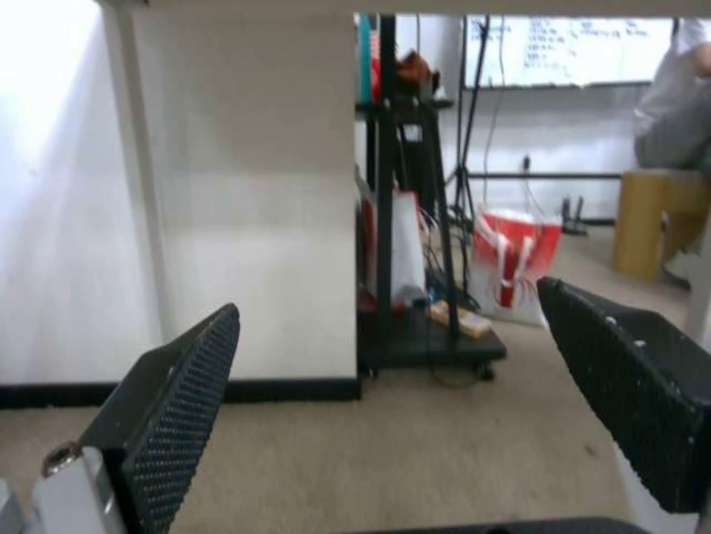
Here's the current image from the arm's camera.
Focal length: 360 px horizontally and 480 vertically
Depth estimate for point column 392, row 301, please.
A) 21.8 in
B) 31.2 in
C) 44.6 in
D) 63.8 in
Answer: C)
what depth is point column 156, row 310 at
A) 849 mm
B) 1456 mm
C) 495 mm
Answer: A)
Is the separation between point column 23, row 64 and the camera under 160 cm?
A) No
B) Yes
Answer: B)
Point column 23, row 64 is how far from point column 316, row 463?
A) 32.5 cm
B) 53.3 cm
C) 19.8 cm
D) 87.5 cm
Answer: D)
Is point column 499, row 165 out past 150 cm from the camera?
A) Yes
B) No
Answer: A)
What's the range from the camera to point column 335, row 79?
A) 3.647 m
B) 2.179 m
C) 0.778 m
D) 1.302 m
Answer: C)
